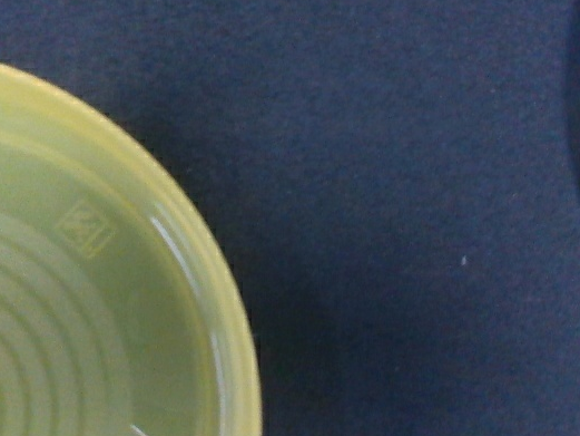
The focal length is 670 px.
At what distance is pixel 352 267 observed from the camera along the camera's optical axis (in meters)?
0.186

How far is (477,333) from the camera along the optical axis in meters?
0.184

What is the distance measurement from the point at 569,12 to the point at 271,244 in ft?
0.336

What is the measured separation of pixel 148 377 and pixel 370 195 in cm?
7.8

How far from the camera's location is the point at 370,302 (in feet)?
0.608

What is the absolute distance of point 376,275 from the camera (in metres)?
0.185

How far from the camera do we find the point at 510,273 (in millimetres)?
185

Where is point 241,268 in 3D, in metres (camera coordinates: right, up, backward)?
(-0.014, -0.014, -0.186)

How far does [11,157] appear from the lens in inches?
7.34

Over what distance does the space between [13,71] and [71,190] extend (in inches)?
1.33

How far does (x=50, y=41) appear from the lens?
189 millimetres

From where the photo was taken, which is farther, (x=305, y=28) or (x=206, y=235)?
(x=305, y=28)

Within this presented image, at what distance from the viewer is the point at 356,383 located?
185 mm

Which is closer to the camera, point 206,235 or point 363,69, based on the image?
point 206,235

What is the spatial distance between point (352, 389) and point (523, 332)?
0.161 ft

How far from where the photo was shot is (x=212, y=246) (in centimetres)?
16.5

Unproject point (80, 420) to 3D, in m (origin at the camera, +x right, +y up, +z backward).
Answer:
(-0.056, -0.055, -0.184)

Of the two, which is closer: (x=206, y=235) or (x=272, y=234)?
(x=206, y=235)

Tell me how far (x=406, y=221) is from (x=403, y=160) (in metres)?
0.017

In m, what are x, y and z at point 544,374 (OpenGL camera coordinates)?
(0.069, -0.042, -0.184)

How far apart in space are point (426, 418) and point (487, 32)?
10.6 centimetres
